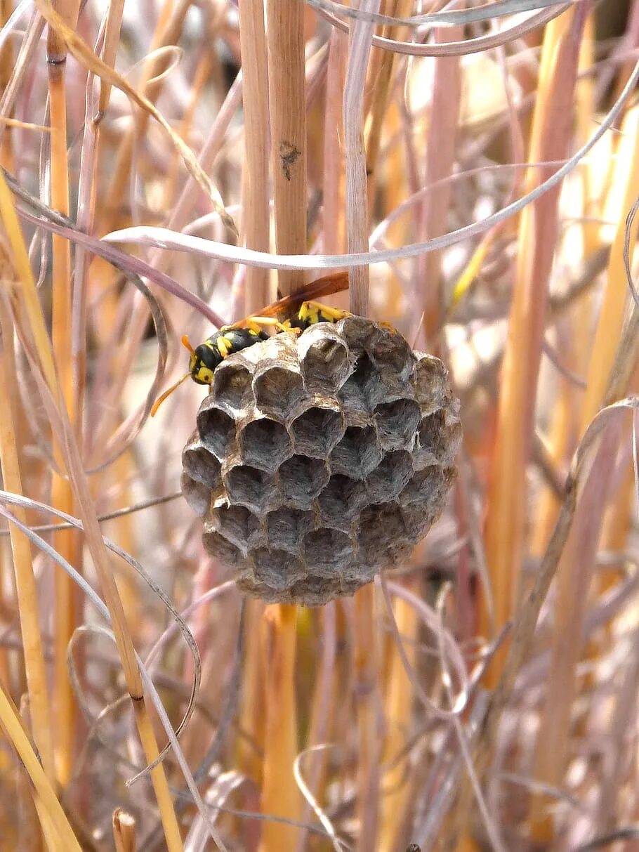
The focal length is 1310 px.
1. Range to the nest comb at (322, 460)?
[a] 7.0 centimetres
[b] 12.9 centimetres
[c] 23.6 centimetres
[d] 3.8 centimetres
[b]
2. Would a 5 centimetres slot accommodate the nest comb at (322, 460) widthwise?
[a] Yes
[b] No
[a]
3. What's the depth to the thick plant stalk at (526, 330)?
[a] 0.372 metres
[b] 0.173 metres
[b]
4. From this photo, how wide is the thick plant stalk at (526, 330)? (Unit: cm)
0.4 centimetres.
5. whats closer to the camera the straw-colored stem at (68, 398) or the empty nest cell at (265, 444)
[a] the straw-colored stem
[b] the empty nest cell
[b]
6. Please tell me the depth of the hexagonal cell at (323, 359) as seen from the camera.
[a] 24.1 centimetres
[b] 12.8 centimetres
[b]
